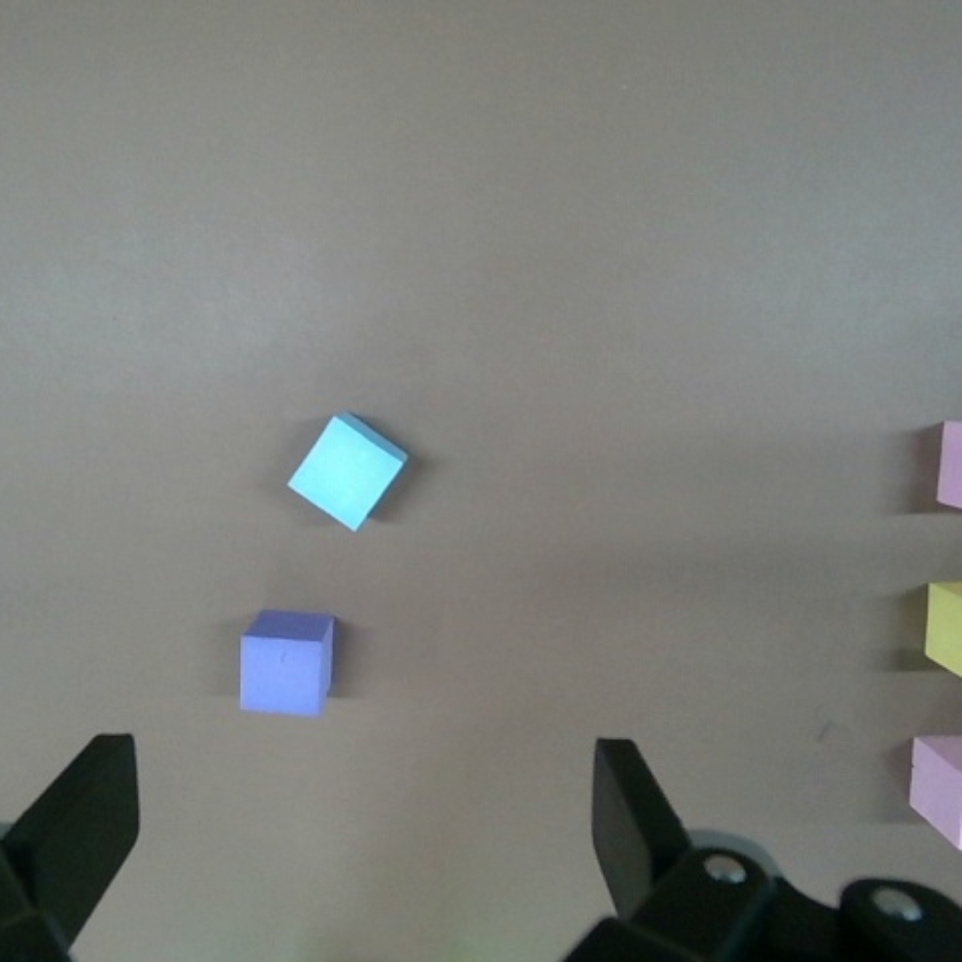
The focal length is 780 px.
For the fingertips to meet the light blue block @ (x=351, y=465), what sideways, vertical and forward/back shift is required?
Left by 1.3 inches; up by 1.8 inches; forward by 15.3 inches
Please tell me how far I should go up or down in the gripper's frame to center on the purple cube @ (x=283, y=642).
Down by 3.4 inches
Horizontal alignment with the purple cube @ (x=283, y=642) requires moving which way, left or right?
Left
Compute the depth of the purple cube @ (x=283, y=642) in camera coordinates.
Roughly 22.6 inches
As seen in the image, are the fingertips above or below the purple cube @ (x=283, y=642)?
Below
